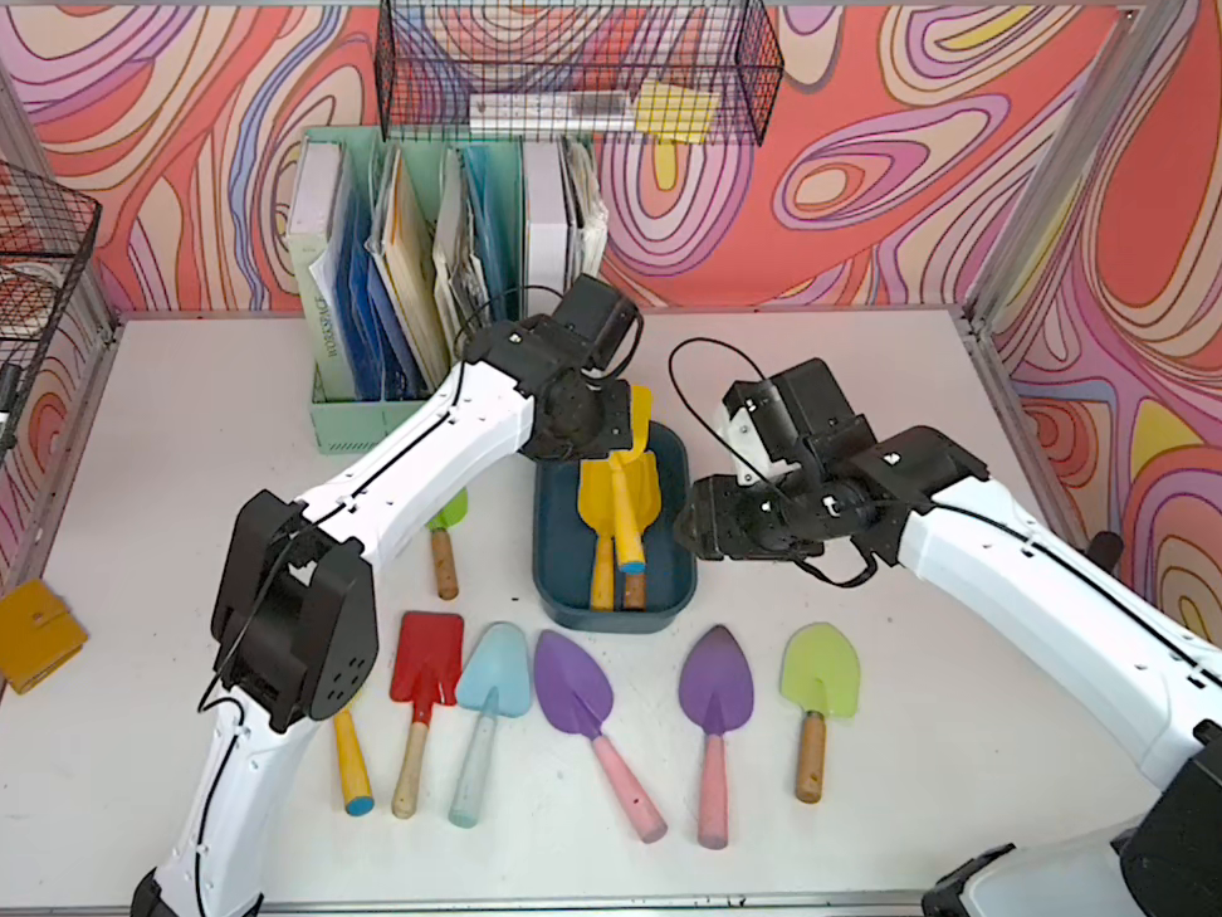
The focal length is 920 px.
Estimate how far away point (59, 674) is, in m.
0.922
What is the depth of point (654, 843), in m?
0.803
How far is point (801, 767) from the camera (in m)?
0.837
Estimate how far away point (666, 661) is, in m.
0.925
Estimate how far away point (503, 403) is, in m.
0.635
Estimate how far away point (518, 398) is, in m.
0.640
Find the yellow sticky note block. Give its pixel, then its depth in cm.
(33, 634), 94.1 cm
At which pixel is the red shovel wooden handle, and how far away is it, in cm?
(426, 653), 92.0 cm
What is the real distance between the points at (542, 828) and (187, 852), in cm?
33.1
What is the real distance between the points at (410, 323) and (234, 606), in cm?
50.2
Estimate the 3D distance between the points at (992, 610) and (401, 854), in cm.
54.6
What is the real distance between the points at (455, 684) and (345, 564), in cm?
40.9
